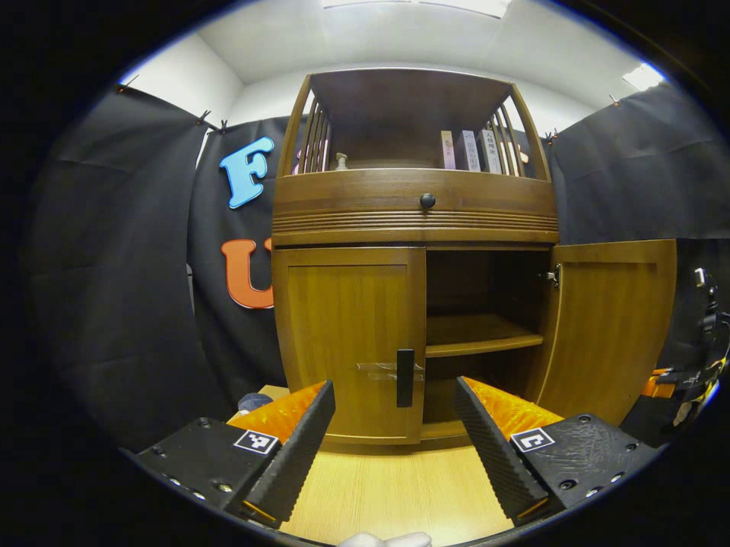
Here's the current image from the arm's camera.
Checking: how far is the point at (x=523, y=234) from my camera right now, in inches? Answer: 14.6
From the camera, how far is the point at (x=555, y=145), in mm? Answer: 875
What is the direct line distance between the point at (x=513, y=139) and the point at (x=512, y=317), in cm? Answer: 56.7
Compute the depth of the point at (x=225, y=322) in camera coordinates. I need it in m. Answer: 0.874
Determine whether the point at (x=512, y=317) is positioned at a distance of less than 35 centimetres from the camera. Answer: No.
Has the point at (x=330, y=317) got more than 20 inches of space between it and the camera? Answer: No.
